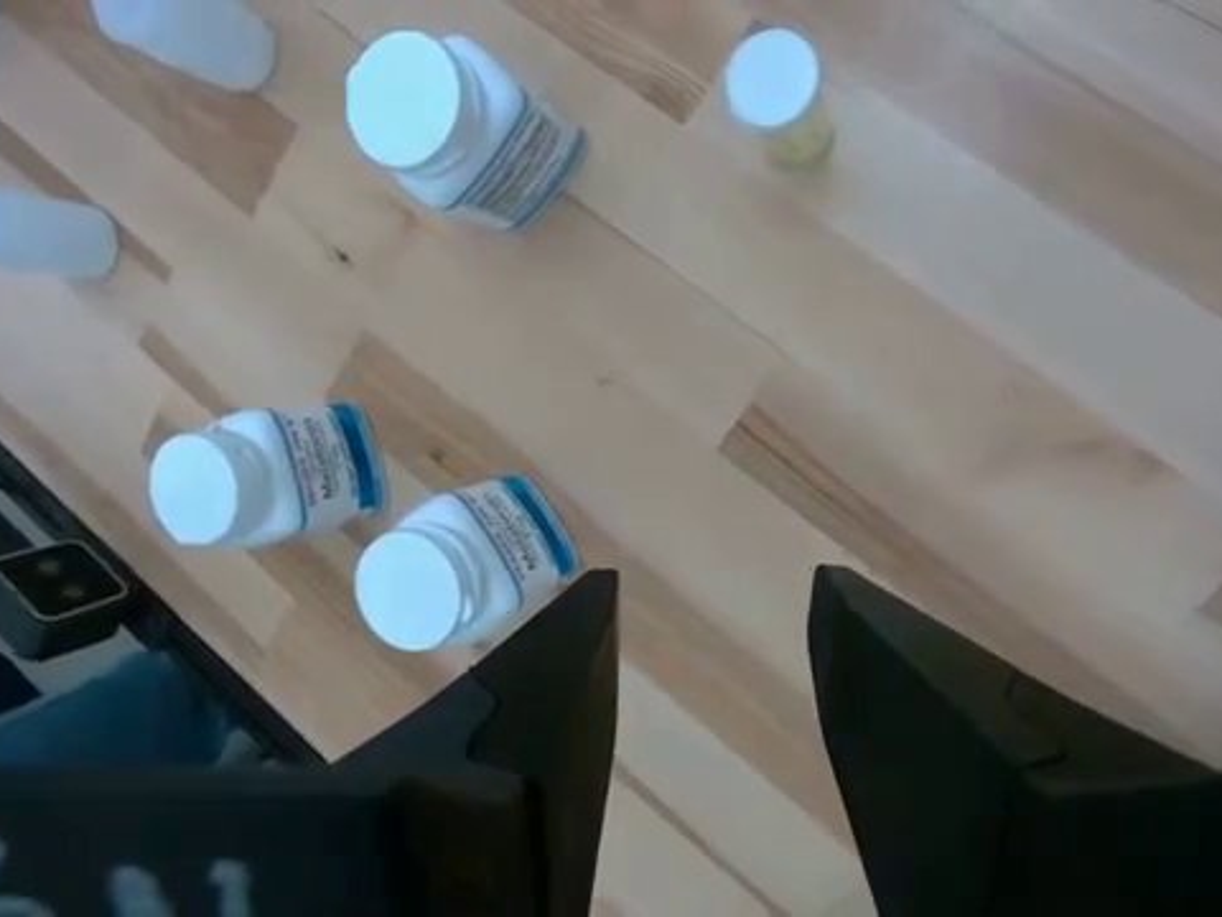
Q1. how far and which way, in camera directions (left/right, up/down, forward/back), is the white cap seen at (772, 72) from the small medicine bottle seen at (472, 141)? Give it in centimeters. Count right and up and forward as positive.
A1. +8.8, +1.2, -2.0

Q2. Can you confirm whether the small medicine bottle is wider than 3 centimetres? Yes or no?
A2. Yes

